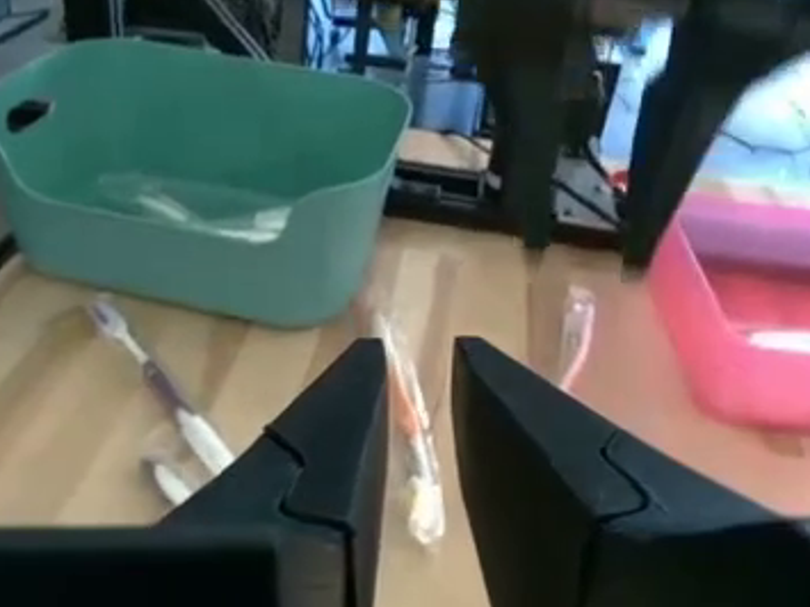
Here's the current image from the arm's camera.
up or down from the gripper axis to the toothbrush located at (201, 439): down
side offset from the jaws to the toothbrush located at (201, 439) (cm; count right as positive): -9.9
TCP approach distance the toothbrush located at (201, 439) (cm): 24.6
